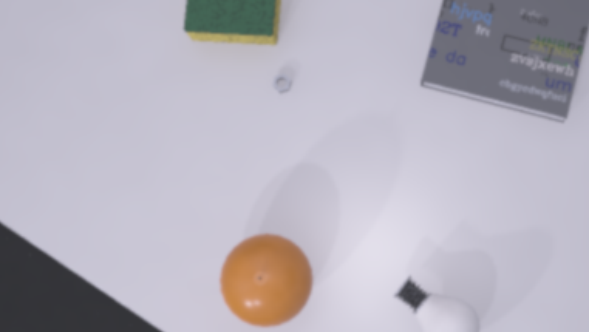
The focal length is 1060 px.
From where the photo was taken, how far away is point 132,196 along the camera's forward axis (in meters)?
1.039

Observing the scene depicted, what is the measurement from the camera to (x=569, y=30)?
3.249 ft

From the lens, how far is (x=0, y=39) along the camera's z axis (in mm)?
1078

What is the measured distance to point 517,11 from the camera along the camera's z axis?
0.999 meters

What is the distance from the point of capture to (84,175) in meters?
1.048

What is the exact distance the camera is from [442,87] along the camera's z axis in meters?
1.008

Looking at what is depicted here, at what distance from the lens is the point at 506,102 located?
98.7 cm

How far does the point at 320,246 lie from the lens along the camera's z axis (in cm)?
101.1

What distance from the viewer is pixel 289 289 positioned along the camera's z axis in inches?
36.94
